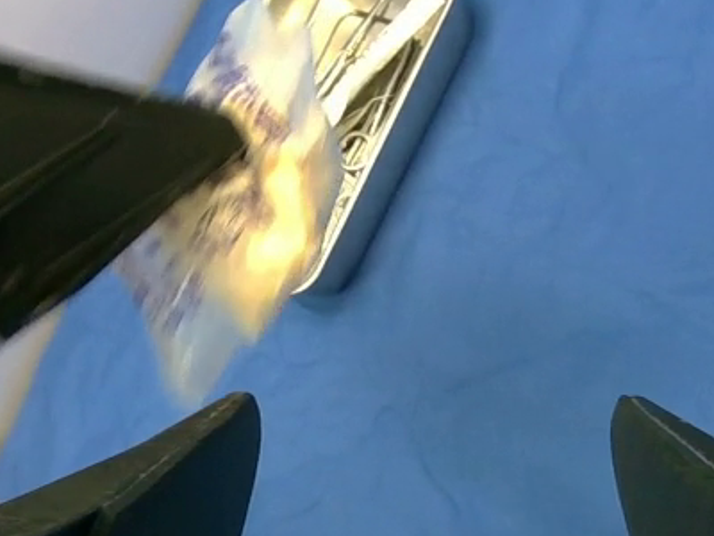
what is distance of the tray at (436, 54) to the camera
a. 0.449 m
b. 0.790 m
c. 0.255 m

a. 0.449 m

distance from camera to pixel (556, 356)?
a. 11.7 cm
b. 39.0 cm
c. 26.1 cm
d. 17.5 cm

b. 39.0 cm

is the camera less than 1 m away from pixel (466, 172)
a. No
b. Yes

b. Yes

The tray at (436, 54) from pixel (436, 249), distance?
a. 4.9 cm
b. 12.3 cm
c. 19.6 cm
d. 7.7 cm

b. 12.3 cm

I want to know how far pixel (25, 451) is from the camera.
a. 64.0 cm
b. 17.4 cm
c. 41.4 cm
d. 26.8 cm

a. 64.0 cm

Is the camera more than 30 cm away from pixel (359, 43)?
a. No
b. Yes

b. Yes

